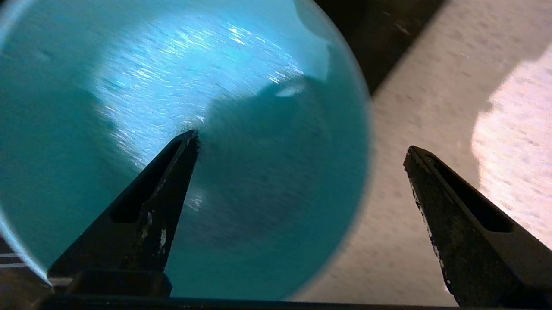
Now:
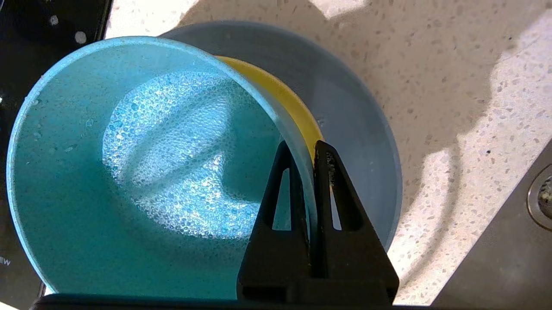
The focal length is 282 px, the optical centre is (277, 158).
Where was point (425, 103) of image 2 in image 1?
out of view
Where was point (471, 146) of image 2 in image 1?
out of view
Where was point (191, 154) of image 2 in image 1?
out of view
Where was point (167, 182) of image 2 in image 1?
out of view
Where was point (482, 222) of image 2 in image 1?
out of view
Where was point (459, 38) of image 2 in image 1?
out of view
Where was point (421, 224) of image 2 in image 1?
out of view
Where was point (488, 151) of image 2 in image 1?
out of view
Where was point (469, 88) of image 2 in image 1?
out of view
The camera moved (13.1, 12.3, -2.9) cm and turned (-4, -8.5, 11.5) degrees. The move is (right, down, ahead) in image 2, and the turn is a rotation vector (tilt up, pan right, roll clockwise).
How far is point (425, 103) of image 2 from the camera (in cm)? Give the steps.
Match in image 1: out of view, so can't triangulate
Depth ≈ 17.5 cm
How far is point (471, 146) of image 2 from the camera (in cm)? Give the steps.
Match in image 1: out of view, so can't triangulate
Depth ≈ 18.1 cm
